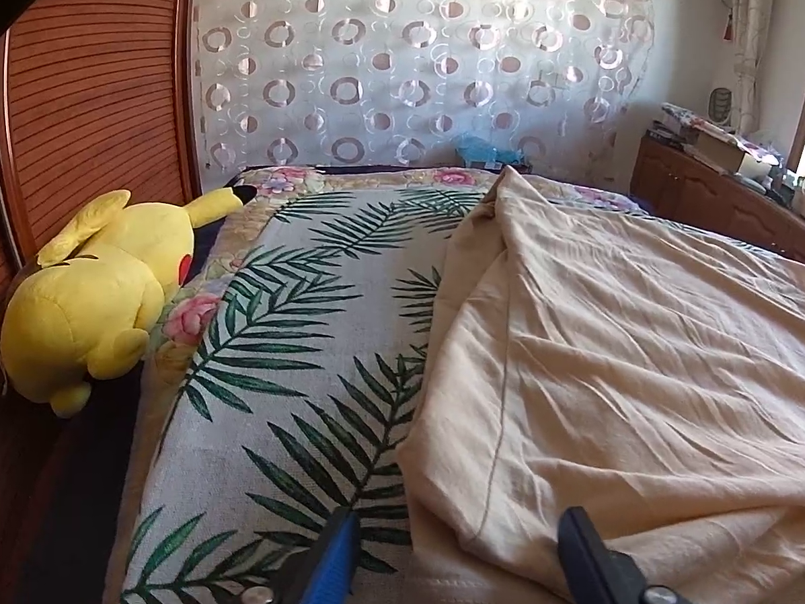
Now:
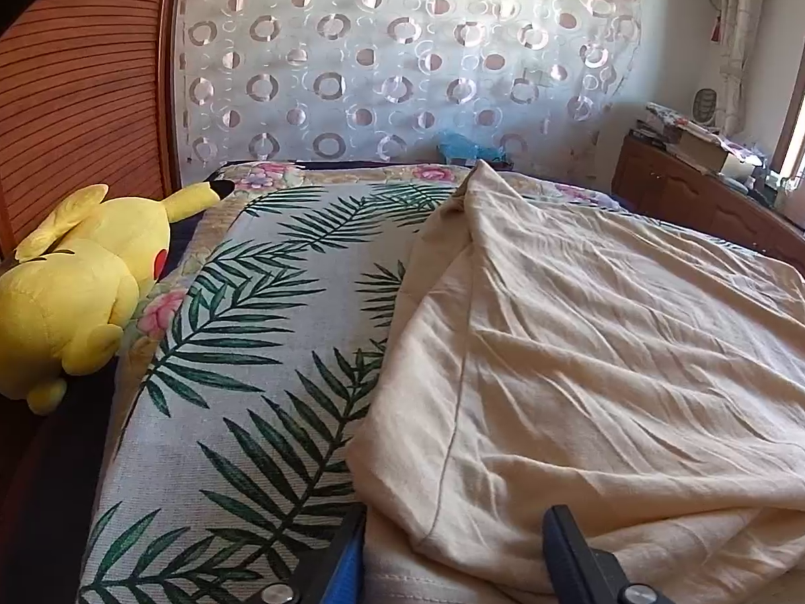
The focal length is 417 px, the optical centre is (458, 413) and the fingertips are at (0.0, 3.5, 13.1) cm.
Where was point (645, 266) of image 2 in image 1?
[671, 270]
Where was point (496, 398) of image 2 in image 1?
[538, 402]
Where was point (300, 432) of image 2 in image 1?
[346, 436]
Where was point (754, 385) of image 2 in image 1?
[778, 387]
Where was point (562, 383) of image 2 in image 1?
[600, 388]
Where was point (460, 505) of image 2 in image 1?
[509, 505]
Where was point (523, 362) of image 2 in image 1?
[562, 367]
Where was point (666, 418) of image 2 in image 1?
[697, 421]
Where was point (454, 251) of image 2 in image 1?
[488, 257]
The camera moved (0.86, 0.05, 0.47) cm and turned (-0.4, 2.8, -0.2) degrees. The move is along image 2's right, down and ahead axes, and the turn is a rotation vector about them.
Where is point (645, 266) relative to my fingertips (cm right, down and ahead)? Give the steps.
Match in image 1: (671, 270)
Lens distortion: too large to triangulate
Depth ≈ 27.9 cm
Right of the camera ≈ 14.1 cm
Down from the camera ≈ -11.2 cm
From the fingertips = (right, down, depth) − fingertips = (14.1, -11.2, 27.9) − (0.0, 3.5, 13.1) = (14.1, -14.7, 14.8) cm
If I closed now, would that point be between the fingertips? no
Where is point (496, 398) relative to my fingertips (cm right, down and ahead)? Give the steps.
Match in image 1: (538, 402)
Lens distortion: small
With the camera's turn undone = (538, 402) rotated by (0.4, -2.8, 0.2) degrees = (517, 399)
Disparity in x = 517 − 496 = 21 px
Pixels from centre = 517 − 458 = 59 px
Depth = (focal length × move right − pixels from centre × move ahead) / disparity = (417 × 0.86 − 59 × 0.47) / 21 = (358.62 − 27.73) / 21 = 330.89 / 21 = 15.8 cm
Right of the camera = (x − centre x) × depth / focal length = (496 − 458) × 15.8 / 417 = 1.4 cm
Down from the camera = (y − centre y) × depth / focal length = (398 − 413) × 15.8 / 417 = -0.6 cm
From the fingertips = (right, down, depth) − fingertips = (1.4, -0.6, 15.8) − (0.0, 3.5, 13.1) = (1.4, -4.1, 2.7) cm
If I closed now, would that point be between the fingertips? no
